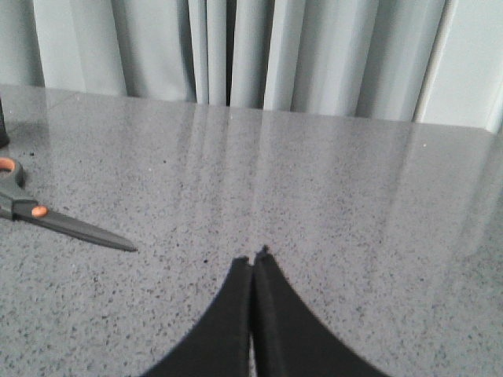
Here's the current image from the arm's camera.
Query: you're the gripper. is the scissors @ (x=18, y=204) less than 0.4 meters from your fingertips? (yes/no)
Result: Yes
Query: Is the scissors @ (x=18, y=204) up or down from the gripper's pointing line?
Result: Down
